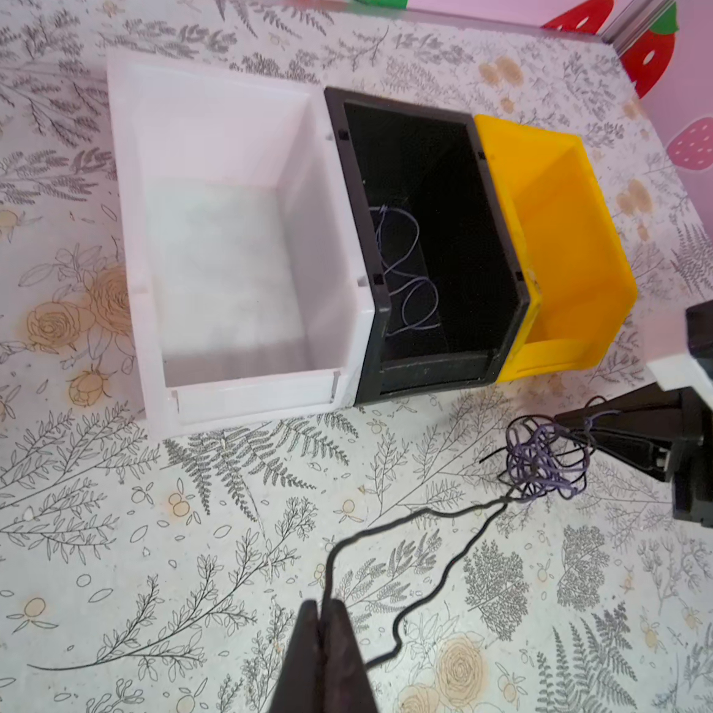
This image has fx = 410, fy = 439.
> In an unaltered print of this photo, which half, right or left, should you tell a friend to check for the yellow bin seen at (572, 258)? Format: JSON
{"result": "right"}
> If a hand at the photo's centre reaches for the white bin seen at (245, 271), does it go right or left? Format: JSON
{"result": "left"}
> Of the left or right border of the picture, which does the white bin seen at (245, 271) sit away from? Format: JSON
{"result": "right"}
